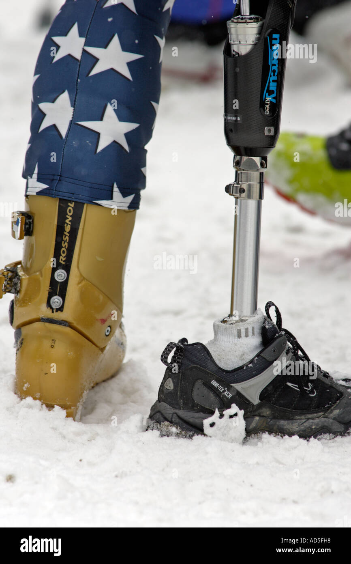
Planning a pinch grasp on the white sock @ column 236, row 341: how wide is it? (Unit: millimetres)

Maybe 87 mm.

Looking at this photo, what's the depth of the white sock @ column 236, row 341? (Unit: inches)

I'd estimate 45 in.

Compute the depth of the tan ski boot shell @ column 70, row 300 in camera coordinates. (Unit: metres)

The tan ski boot shell @ column 70, row 300 sits about 1.16 m away.

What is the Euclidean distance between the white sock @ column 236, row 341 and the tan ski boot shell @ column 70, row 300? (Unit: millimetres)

231 mm

